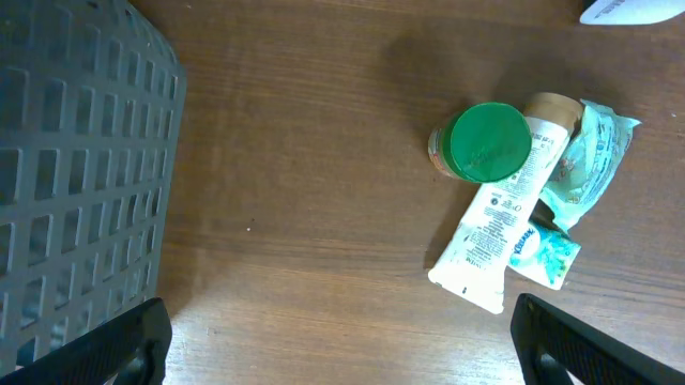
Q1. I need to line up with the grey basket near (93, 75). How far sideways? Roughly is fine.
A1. 0.15 m to the left.

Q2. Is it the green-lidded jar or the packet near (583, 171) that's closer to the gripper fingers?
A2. The green-lidded jar.

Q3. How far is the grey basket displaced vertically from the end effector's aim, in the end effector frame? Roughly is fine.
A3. 0.05 m up.

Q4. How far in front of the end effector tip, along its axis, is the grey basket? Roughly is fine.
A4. 0.14 m.

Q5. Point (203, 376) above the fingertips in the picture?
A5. No.

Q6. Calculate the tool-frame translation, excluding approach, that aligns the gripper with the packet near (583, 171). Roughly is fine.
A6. 0.22 m to the right, 0.05 m down.

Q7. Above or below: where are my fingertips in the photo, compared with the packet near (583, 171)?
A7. Below.

